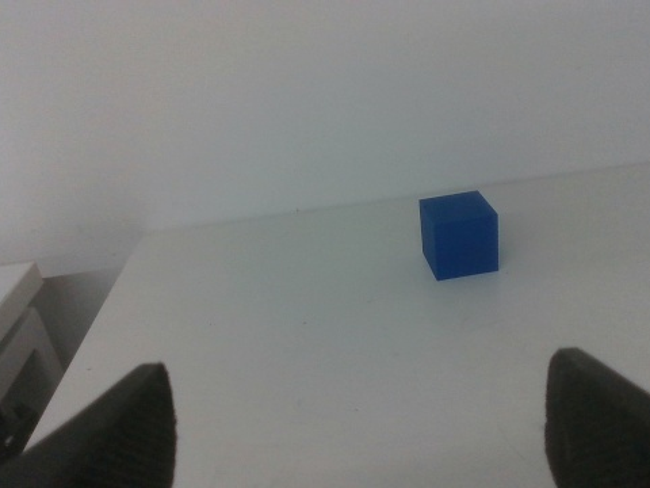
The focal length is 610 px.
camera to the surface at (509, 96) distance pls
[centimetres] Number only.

60.7

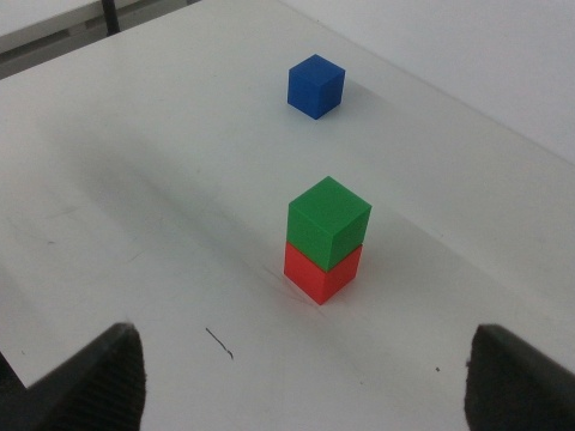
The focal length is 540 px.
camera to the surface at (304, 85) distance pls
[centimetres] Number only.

66.7

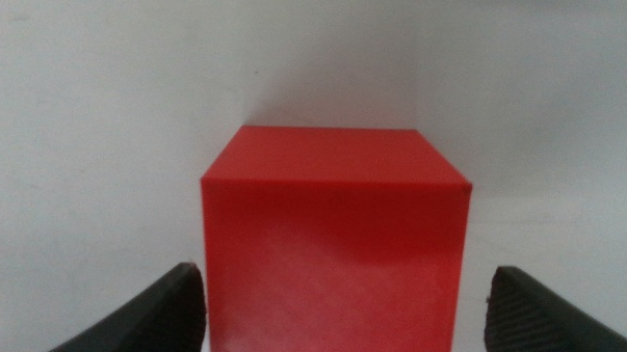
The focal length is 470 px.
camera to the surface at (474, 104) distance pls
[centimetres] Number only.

13.5

